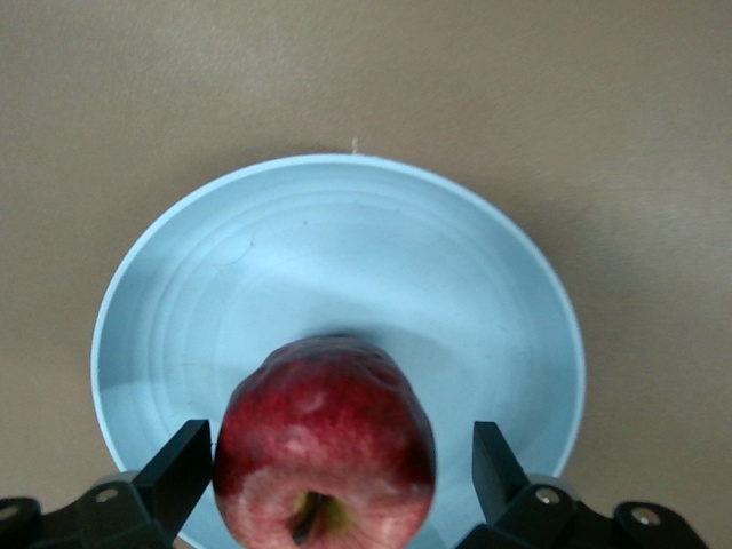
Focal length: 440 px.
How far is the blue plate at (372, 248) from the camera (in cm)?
17.2
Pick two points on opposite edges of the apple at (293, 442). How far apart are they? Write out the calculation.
Real size ≈ 6.3 cm
Edges: (217, 442), (432, 442)
Size in the image = 432 - 217 = 215 px
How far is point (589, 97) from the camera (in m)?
0.171
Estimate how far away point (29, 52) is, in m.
0.168
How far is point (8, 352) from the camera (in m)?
0.205
